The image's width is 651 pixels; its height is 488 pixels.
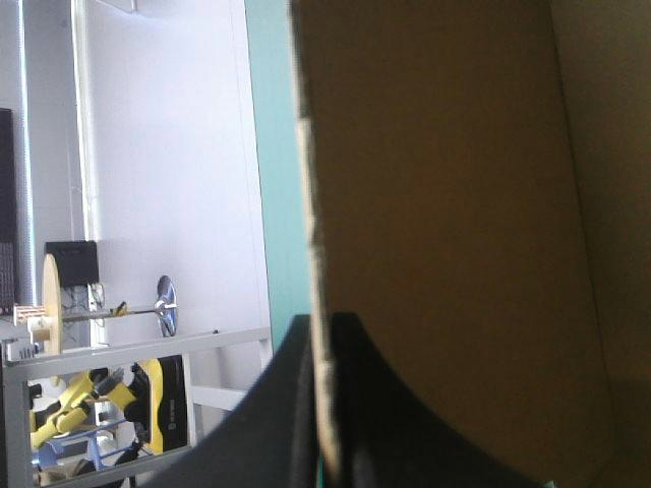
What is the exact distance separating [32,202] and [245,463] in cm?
450.1

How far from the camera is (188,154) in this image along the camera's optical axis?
10.152 ft

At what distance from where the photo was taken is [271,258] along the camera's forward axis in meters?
0.61

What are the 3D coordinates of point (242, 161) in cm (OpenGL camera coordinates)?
(-40.2, 29.6, -256.4)

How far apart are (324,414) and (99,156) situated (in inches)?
196.88

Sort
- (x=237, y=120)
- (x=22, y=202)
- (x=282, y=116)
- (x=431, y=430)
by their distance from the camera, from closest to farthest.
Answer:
1. (x=431, y=430)
2. (x=282, y=116)
3. (x=237, y=120)
4. (x=22, y=202)

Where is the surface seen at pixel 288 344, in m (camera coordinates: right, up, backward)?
(-0.007, -0.025, -0.099)

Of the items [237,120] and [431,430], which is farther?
[237,120]

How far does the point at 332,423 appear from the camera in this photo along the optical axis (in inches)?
3.19

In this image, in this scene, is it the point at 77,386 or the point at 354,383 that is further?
the point at 77,386

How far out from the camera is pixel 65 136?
415.8cm

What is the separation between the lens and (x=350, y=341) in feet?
0.33

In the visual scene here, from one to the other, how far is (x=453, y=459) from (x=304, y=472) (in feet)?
0.06

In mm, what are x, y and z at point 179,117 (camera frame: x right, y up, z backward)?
(-903, 648, -3212)

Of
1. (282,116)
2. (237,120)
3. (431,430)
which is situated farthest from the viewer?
(237,120)

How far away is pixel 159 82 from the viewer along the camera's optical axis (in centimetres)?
349.1

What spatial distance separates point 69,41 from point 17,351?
100.36 inches

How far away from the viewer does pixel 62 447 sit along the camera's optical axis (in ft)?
10.61

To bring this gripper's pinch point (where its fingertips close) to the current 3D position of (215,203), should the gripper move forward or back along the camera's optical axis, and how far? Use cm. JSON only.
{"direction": "forward", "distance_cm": 269.0}

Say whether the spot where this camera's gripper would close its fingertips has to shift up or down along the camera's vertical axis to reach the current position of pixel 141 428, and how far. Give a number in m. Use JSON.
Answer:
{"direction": "down", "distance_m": 1.222}

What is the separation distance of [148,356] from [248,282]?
0.66m

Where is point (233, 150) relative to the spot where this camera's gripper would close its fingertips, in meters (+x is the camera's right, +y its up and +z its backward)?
(-0.464, 0.390, -2.525)

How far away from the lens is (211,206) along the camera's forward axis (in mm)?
2845

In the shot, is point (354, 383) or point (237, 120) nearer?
point (354, 383)

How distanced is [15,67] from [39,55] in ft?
0.70

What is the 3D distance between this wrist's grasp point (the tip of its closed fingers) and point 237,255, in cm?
252.3

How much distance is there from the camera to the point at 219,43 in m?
2.78
